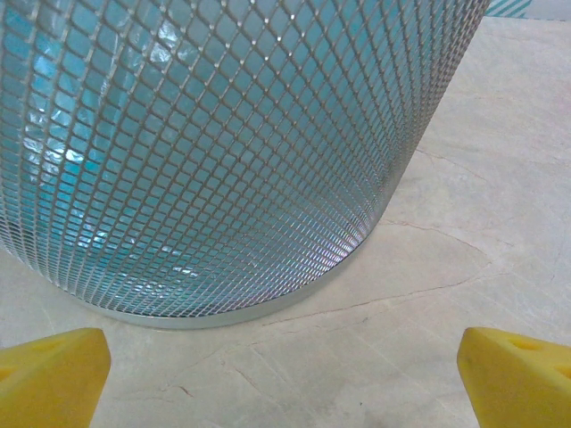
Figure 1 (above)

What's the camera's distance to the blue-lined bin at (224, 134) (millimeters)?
It's roughly 77 millimetres from the lens.
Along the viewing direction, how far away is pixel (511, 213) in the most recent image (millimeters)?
It's roughly 194 millimetres from the lens.
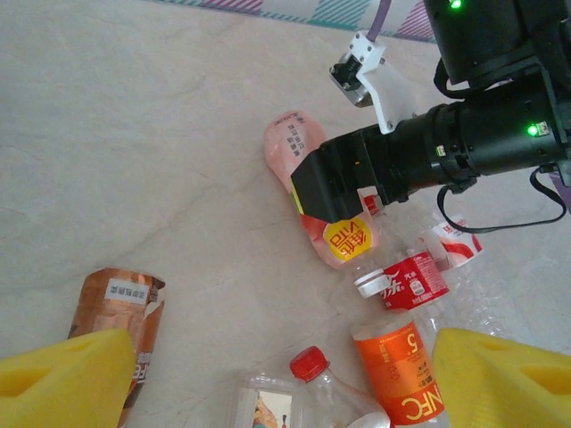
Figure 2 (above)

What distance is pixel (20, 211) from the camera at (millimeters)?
Maybe 296 millimetres.
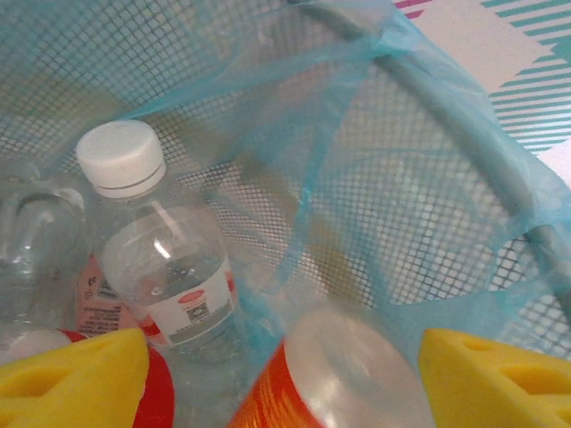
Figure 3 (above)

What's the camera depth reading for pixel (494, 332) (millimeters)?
Somewhere near 115 millimetres.
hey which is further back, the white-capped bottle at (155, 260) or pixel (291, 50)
The white-capped bottle at (155, 260), by depth.
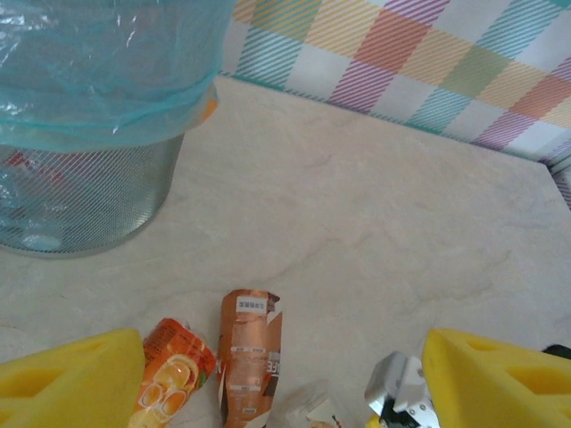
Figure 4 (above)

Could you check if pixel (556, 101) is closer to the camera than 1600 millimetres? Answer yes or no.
yes
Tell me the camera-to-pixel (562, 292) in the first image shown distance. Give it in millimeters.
It's about 165 millimetres away.
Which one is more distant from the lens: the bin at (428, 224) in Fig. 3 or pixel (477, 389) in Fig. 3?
The bin at (428, 224) in Fig. 3, it's more distant.
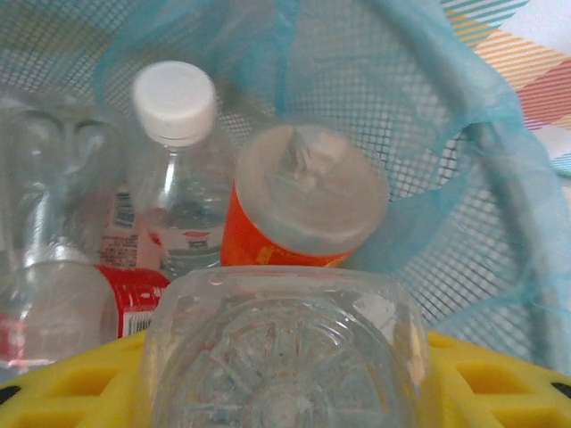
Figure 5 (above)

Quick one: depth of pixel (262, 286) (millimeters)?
Pixel (262, 286) sits about 72 millimetres away.
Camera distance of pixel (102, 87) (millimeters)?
Looks like 166 millimetres.
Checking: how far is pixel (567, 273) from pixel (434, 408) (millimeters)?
Roughly 60 millimetres.
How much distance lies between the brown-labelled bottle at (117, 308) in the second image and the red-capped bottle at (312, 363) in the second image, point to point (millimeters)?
About 159 millimetres.
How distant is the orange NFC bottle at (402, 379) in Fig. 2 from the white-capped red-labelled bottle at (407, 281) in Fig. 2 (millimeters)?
92 millimetres
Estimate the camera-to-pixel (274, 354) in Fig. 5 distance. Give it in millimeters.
The camera is 65 millimetres from pixel (274, 354) in Fig. 5.
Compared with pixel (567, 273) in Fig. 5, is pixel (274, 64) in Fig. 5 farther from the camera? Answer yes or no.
yes
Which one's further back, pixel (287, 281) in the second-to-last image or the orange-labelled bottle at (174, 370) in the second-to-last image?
I think pixel (287, 281) in the second-to-last image.
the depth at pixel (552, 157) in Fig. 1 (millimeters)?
Pixel (552, 157) in Fig. 1 sits about 222 millimetres away.
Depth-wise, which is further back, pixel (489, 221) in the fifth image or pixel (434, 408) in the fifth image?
Pixel (489, 221) in the fifth image.
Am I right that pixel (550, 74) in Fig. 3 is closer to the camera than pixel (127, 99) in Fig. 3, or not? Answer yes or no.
no
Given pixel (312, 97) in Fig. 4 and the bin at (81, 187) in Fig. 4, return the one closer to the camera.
It looks like the bin at (81, 187) in Fig. 4 is nearer.
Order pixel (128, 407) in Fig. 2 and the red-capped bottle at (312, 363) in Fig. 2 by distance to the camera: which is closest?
It's pixel (128, 407) in Fig. 2.
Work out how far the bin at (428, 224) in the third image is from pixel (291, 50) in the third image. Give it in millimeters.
About 74 millimetres.
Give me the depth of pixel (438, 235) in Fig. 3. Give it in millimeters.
I'd say 121 millimetres.
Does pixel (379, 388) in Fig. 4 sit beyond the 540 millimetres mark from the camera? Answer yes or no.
no
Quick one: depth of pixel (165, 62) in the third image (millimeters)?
I'd estimate 114 millimetres.
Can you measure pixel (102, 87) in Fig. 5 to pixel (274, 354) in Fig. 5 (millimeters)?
Somewhere around 158 millimetres.
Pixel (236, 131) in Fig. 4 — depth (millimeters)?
Close to 507 millimetres.
